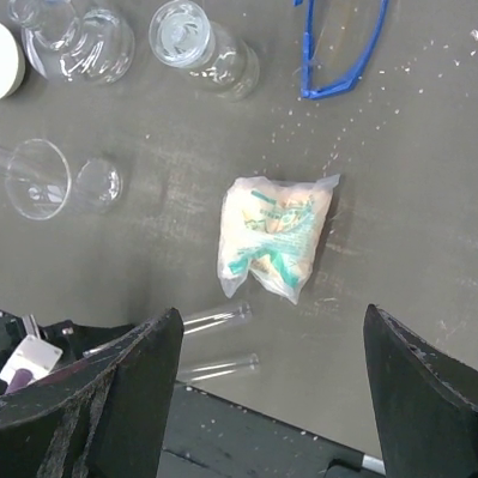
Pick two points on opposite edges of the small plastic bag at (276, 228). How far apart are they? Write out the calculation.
Physical span ≈ 8.0 cm
Endpoints: (271, 292), (281, 182)
Span in the image = √((281 − 271)² + (292 − 182)²) = 110 px
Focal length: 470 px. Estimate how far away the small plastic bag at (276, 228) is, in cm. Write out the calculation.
Depth = focal length × physical span / span in the image = 470 × 8.0 / 110 = 34.2 cm
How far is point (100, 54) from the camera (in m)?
0.345
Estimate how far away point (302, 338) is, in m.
0.366
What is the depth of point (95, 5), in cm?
33.4
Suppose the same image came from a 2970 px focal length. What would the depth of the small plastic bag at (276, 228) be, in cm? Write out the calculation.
Depth = focal length × physical span / span in the image = 2970 × 8.0 / 110 = 216.0 cm
